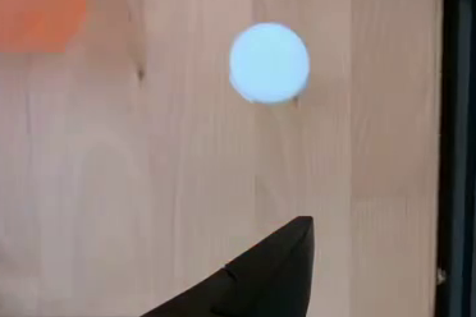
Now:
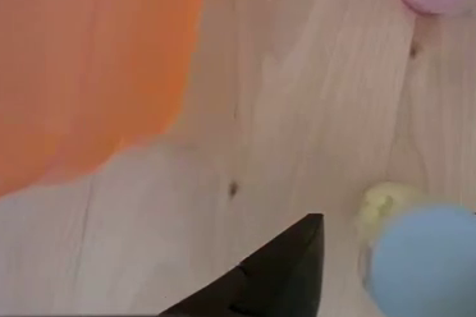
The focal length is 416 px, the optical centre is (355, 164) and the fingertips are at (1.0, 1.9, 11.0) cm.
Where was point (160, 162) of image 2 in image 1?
[79, 62]
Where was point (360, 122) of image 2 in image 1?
[226, 12]
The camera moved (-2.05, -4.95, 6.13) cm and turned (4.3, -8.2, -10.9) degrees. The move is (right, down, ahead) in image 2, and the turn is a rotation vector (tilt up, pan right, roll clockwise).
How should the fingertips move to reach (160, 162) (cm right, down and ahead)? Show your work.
In image 1: (79, 62)
Lens distortion: small
With the camera's turn undone = (79, 62) rotated by (-4.3, 8.2, 10.9) degrees = (180, 61)
Shift in y = 61 − 162 = -101 px
Pixels from centre = 61 − 164 = -103 px
Depth = (focal length × move down − pixels from centre × move ahead) / shift = (416 × (-4.95) − (-103) × 6.13) / (-101) = (-2059.2 − (-631.39)) / (-101) = -1427.81 / (-101) = 14.1 cm
Right of the camera = (x − centre x) × depth / focal length = (160 − 355) × 14.1 / 416 = -6.6 cm
Down from the camera = (y − centre y) × depth / focal length = (162 − 164) × 14.1 / 416 = -0.1 cm
Offset = (right, down, depth) − fingertips = (-6.6, -0.1, 14.1) − (1.0, 1.9, 11.0) = (-7.6, -2.0, 3.1) cm
Is that point where the fingertips would close? no
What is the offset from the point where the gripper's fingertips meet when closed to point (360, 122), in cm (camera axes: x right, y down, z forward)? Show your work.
In image 1: (226, 12)
Lens distortion: small
With the camera's turn undone = (226, 12) rotated by (-4.3, 8.2, 10.9) degrees = (317, 35)
Shift in y = 35 − 122 = -87 px
Pixels from centre = 35 − 164 = -129 px
Depth = (focal length × move down − pixels from centre × move ahead) / shift = (416 × (-4.95) − (-129) × 6.13) / (-87) = (-2059.2 − (-790.77)) / (-87) = -1268.43 / (-87) = 14.6 cm
Right of the camera = (x − centre x) × depth / focal length = (360 − 355) × 14.6 / 416 = 0.2 cm
Down from the camera = (y − centre y) × depth / focal length = (122 − 164) × 14.6 / 416 = -1.5 cm
Offset = (right, down, depth) − fingertips = (0.2, -1.5, 14.6) − (1.0, 1.9, 11.0) = (-0.8, -3.4, 3.6) cm
Is that point where the fingertips would close? no
